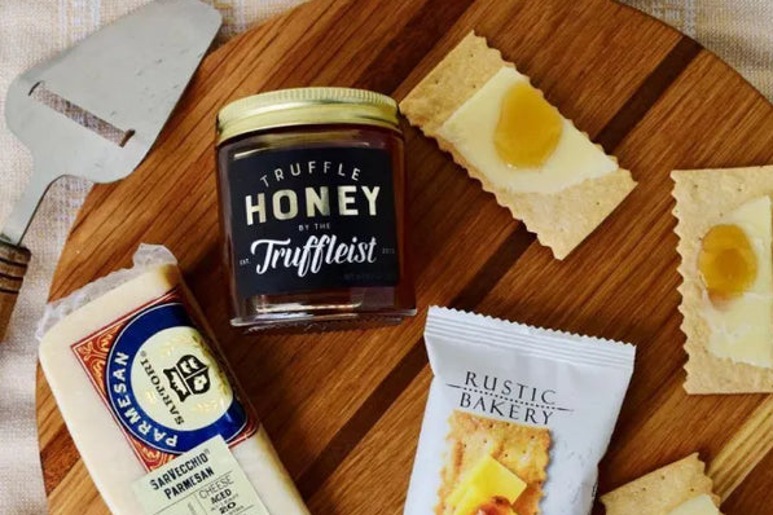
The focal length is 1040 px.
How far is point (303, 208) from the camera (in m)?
0.349
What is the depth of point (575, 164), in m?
0.390
